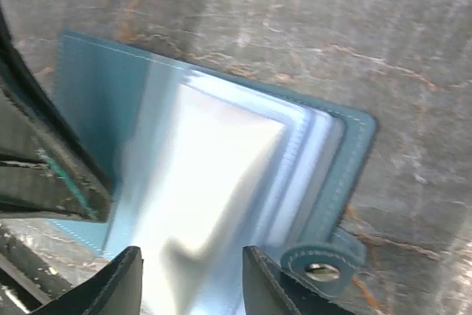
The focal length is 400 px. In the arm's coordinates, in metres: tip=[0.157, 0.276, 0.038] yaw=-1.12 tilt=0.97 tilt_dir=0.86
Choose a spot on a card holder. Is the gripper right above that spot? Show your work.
Card holder: at (130, 93)
Spot straight below the gripper: (222, 247)
Offset right in the picture ~ -0.045 m
Offset up in the picture ~ 0.072 m
Picture right, in the arm's axes = (cos(yaw), sin(yaw)) = (cos(-1.12), sin(-1.12)) = (0.436, -0.900)
Picture up, in the arm's axes = (-sin(yaw), cos(yaw)) = (0.900, 0.436)
Move = offset right * picture right + offset up * picture up = -0.045 * (0.436, -0.900) + 0.072 * (0.900, 0.436) = (0.045, 0.072) m
Target = tip + move = (0.157, 0.276) + (0.045, 0.072) = (0.202, 0.348) m
Length of the move = sqrt(0.045**2 + 0.072**2) = 0.085 m
Lined up (within 0.02 m)? 0.085 >= 0.02, so no
